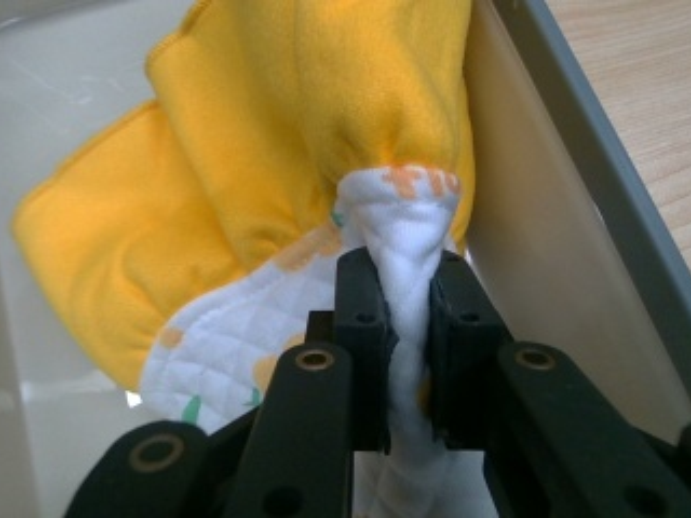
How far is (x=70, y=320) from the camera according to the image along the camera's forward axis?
14.9cm

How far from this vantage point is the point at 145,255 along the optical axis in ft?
0.461

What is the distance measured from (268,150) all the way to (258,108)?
1.1 centimetres

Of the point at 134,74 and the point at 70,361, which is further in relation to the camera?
the point at 134,74

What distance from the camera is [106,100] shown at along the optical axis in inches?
7.70

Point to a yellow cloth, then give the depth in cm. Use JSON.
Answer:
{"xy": [249, 139], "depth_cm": 13.3}

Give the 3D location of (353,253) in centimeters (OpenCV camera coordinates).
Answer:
(0.2, -0.1, 10.2)

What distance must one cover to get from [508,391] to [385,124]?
5.2cm

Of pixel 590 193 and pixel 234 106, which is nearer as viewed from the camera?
pixel 590 193

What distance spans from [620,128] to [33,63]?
253mm

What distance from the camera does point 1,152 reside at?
18.9 centimetres

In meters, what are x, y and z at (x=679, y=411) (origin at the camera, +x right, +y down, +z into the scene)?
(0.071, 0.033, 0.099)

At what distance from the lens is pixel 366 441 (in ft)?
0.268

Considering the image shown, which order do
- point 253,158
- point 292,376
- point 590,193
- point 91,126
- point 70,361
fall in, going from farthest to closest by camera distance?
point 91,126, point 70,361, point 253,158, point 590,193, point 292,376

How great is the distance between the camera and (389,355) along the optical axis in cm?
8.6

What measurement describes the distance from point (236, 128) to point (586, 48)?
16.8 cm

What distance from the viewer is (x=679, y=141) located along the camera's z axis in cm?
19.8

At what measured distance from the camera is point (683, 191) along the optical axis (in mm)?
193
